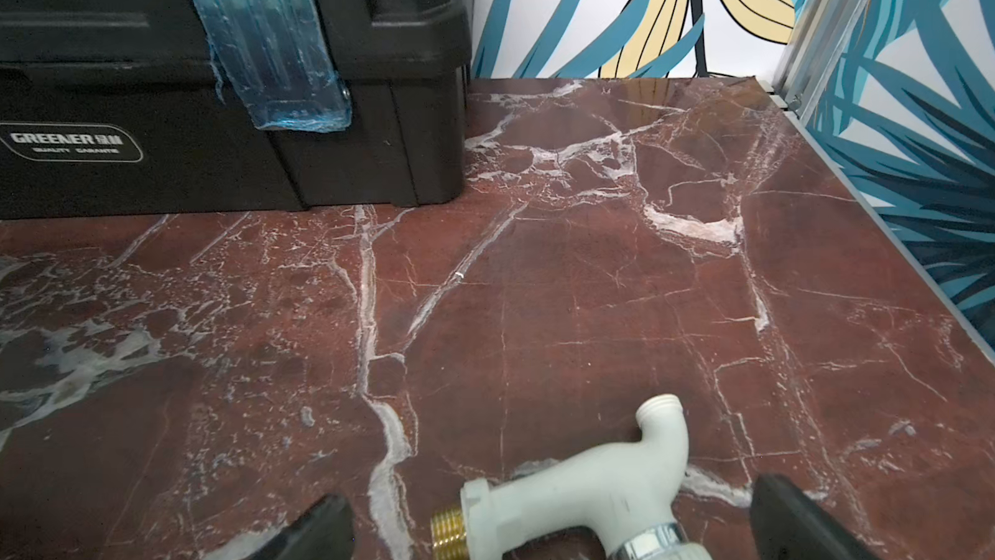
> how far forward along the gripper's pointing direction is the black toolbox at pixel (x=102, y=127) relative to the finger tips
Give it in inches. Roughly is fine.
about 6 inches
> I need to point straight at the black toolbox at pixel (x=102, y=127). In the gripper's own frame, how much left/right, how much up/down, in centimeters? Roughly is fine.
left 23 centimeters and up 5 centimeters
